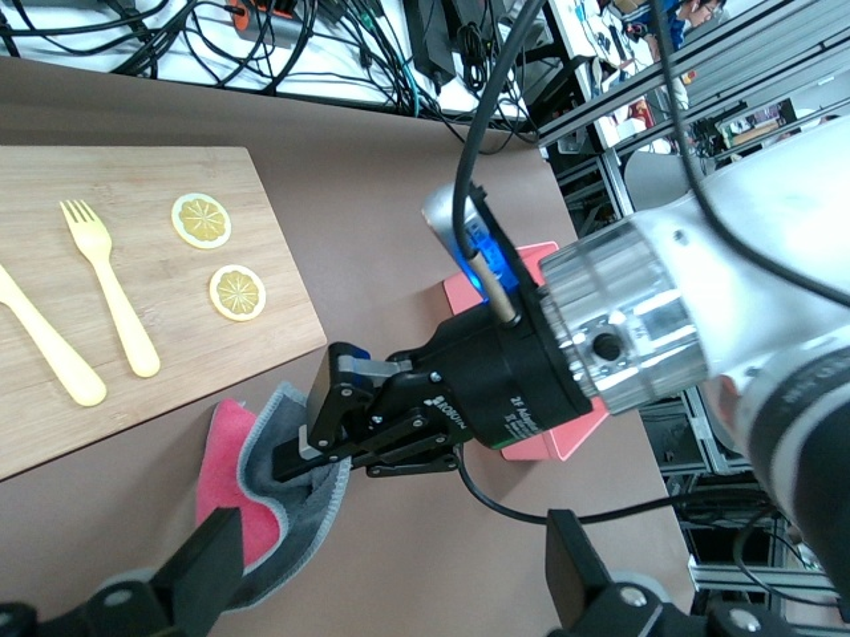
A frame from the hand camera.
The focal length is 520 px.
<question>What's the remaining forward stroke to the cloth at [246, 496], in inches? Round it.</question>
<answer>7 in</answer>
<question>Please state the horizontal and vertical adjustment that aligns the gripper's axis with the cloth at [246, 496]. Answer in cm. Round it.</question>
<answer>11 cm to the left / 7 cm down</answer>
